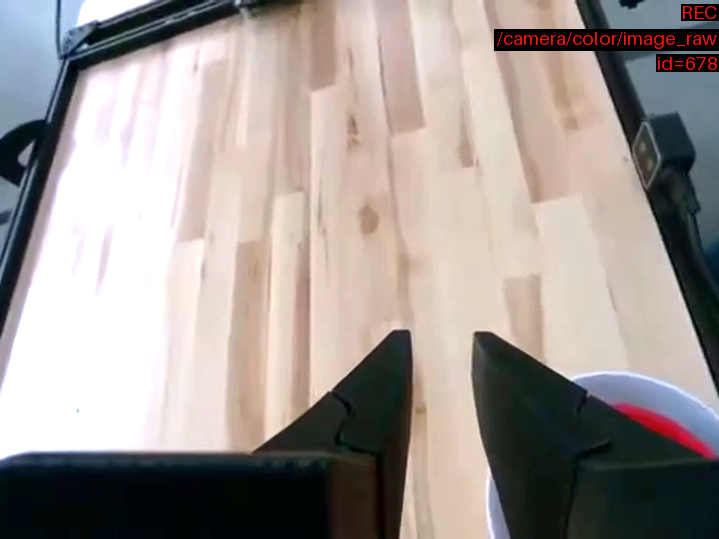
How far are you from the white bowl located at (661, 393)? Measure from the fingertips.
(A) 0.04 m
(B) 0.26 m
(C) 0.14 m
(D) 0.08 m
(B) 0.26 m
